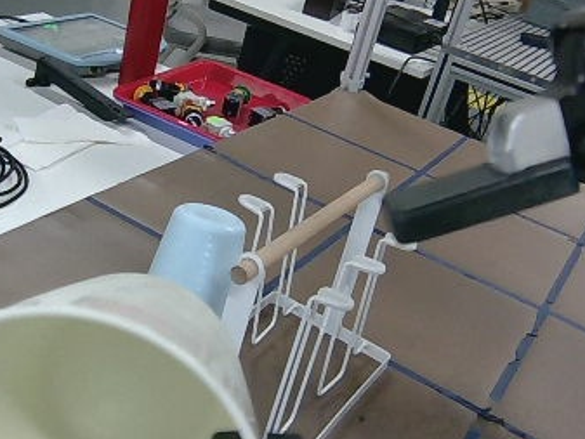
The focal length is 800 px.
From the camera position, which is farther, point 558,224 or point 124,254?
point 558,224

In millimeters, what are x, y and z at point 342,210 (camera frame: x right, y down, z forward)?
(40, -7, 650)

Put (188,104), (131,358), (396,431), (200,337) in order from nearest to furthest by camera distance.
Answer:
(200,337)
(131,358)
(396,431)
(188,104)

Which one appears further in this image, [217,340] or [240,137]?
[240,137]

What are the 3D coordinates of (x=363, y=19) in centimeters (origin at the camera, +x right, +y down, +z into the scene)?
(12.2, -34.4, 139.7)

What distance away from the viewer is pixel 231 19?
2327 millimetres

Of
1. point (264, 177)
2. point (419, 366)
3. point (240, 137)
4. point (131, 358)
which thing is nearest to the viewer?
point (131, 358)

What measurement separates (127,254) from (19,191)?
0.273 m

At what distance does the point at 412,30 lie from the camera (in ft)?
6.877

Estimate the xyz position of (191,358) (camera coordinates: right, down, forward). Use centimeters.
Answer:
(-1.7, 2.4, 13.8)

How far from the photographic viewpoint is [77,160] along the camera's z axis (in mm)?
1131

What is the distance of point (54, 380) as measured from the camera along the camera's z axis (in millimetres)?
204

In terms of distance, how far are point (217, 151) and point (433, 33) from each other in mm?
1224

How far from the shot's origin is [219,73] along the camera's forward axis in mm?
1531

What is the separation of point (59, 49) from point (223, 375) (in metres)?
1.376

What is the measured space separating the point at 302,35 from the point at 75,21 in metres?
0.711

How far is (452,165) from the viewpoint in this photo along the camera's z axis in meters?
1.270

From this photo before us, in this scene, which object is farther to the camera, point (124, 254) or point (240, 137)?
point (240, 137)

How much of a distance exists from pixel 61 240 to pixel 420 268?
1.369ft

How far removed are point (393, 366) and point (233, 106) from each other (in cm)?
71.8

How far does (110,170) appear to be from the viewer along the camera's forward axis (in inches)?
44.48

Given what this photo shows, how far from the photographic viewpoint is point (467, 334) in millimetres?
867

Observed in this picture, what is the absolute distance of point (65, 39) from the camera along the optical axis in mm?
1472
